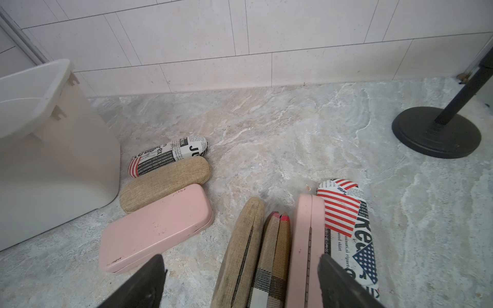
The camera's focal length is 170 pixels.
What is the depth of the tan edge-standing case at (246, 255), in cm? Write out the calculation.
Actual span ≈ 3.7 cm
Endpoints: (226, 250), (258, 258)
Span in the image = √((258 − 226)² + (258 − 250)²) = 33 px
Depth = focal length × actual span / span in the image = 170 × 3.7 / 33 = 19.1 cm
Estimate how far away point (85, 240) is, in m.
0.30
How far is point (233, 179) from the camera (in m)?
0.32
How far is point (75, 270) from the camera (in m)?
0.27
